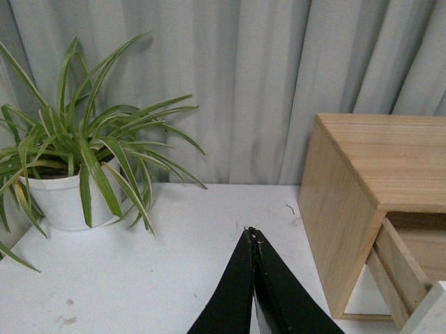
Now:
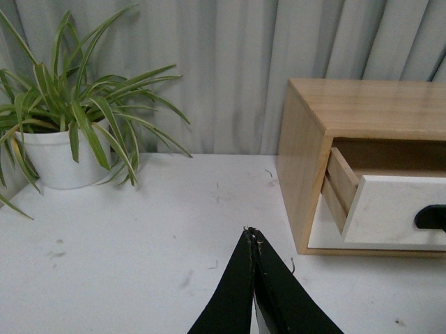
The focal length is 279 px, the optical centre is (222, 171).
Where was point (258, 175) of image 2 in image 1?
[278, 211]
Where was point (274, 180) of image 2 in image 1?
[297, 218]
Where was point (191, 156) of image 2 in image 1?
[206, 187]
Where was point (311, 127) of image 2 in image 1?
[354, 189]
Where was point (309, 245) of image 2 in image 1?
[346, 311]
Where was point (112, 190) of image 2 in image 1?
[124, 232]
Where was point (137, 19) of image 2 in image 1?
[150, 47]
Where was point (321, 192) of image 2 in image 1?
[366, 263]
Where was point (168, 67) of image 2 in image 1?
[184, 97]
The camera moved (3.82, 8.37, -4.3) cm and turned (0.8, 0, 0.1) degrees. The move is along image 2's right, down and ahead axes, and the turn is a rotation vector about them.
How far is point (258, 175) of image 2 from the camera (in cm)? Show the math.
Same point in image 1: (278, 211)
Lens distortion: small
Without the rotation = (278, 211) rotated by (-0.8, 0, -0.1) degrees = (278, 215)
Parallax in y = 215 − 175 = 40 px
Pixels from centre = 215 − 171 = 44 px
Depth = (focal length × move down − pixels from centre × move ahead) ÷ parallax = (279 × 8.37 − 44 × (-4.3)) ÷ 40 = (2335.23 − (-189.2)) ÷ 40 = 2524.43 ÷ 40 = 63.1 cm
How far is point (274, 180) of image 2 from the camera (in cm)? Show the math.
Same point in image 1: (297, 218)
Lens distortion: small
Without the rotation = (297, 218) rotated by (-0.8, 0, -0.1) degrees = (297, 222)
Parallax in y = 222 − 180 = 42 px
Pixels from centre = 222 − 171 = 51 px
Depth = (focal length × move down − pixels from centre × move ahead) ÷ parallax = (279 × 8.37 − 51 × (-4.3)) ÷ 42 = (2335.23 − (-219.3)) ÷ 42 = 2554.53 ÷ 42 = 60.8 cm
